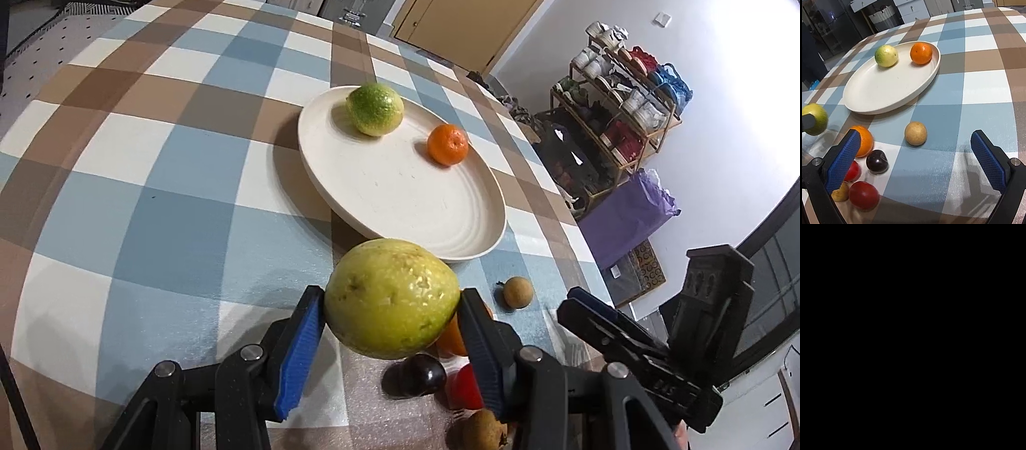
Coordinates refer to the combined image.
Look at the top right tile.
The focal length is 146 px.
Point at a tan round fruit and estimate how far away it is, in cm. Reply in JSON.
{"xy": [915, 133], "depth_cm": 14.8}
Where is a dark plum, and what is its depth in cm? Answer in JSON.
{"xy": [876, 160], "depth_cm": 14.0}
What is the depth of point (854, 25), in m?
1.84
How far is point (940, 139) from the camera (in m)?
0.15
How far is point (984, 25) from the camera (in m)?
0.32
